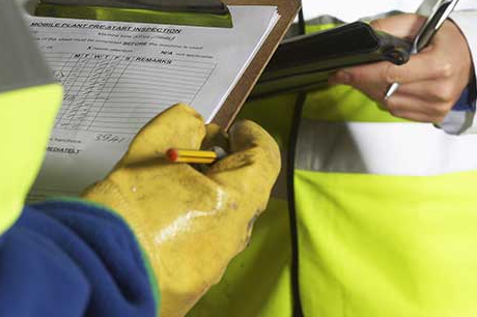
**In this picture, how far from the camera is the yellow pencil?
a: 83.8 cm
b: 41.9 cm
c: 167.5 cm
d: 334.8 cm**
a

